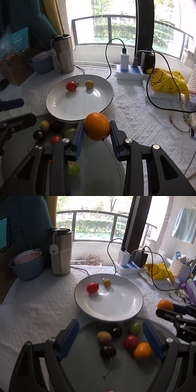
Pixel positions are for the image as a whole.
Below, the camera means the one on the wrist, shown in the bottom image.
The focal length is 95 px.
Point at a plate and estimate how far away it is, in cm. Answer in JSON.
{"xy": [126, 294], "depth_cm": 27.7}
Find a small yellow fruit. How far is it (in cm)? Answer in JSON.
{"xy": [107, 282], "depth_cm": 28.0}
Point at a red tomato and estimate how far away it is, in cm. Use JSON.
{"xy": [92, 287], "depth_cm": 24.4}
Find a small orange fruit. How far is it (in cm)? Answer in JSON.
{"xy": [142, 350], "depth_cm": 14.0}
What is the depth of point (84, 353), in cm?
14.8
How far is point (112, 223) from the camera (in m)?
1.404
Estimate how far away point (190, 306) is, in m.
0.145
